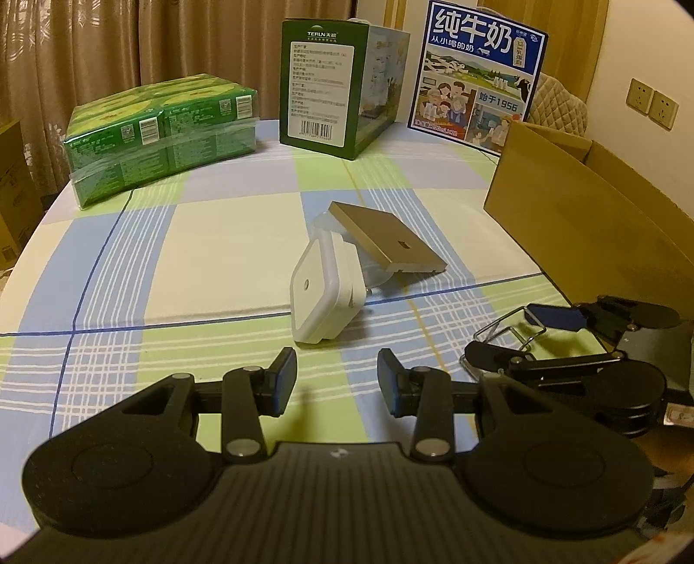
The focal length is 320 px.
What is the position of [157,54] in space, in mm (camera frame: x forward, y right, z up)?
(877, -693, 849)

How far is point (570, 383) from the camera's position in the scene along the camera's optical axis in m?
0.128

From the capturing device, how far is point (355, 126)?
41.1 cm

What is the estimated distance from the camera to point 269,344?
221 millimetres

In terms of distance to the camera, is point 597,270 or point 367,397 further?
point 597,270

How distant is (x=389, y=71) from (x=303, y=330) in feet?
1.517

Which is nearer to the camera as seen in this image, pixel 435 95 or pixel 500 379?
pixel 500 379

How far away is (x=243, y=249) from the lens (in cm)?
28.9

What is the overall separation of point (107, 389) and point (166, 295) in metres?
0.094

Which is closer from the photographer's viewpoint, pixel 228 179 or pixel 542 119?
pixel 228 179

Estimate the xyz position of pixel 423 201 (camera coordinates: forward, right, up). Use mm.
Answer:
(384, 105, 93)

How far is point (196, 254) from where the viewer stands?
0.913 feet

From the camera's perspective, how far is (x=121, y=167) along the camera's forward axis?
1.036 feet

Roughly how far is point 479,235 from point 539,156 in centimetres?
11.7

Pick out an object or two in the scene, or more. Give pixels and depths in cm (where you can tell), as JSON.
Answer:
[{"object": "green wrapped pack", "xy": [160, 139], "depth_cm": 33.0}, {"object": "blue milk box", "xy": [477, 78], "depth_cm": 47.5}, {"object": "green milk carton box", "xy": [321, 87], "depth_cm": 38.8}, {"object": "white plug adapter", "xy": [323, 295], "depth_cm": 19.3}, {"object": "tan switch plate", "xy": [385, 236], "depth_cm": 27.1}, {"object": "wire rack", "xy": [507, 326]}]

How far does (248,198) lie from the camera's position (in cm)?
35.1

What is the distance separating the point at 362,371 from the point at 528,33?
60.7 centimetres

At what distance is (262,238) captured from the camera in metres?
0.303
